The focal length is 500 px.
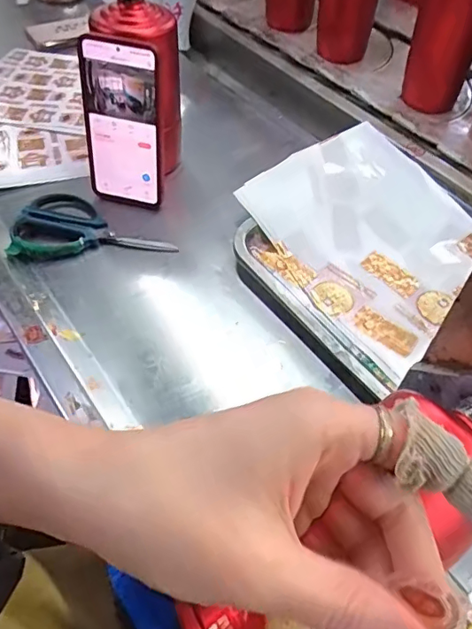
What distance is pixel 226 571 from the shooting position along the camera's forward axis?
0.524 ft

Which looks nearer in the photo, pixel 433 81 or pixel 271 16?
pixel 433 81

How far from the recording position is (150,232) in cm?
53.7

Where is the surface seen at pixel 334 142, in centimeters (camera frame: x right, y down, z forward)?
(12.0, -21.0, 59.4)

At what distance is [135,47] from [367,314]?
0.335 metres

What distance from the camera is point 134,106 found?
497mm

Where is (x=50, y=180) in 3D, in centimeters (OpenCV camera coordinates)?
(-21.7, -15.8, 60.0)

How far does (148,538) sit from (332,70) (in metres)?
0.744

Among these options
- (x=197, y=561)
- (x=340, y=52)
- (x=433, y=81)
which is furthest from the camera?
(x=340, y=52)

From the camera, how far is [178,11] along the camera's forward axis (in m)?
0.800

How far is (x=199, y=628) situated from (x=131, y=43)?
47.0cm

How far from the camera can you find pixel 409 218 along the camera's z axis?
21.59 inches

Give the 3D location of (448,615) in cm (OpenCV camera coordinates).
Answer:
(6.8, 9.6, 16.2)

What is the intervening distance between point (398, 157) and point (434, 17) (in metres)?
0.201

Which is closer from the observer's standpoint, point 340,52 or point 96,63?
point 96,63

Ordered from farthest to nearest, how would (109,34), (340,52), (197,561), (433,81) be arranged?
(340,52) > (433,81) > (109,34) > (197,561)

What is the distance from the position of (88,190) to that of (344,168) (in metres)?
0.294

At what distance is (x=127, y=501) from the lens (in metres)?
0.161

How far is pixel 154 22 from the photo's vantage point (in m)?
0.500

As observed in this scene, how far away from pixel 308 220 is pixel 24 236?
0.294 meters

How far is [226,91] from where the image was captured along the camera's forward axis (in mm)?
756

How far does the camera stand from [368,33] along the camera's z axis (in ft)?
2.405

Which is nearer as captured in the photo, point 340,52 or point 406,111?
point 406,111
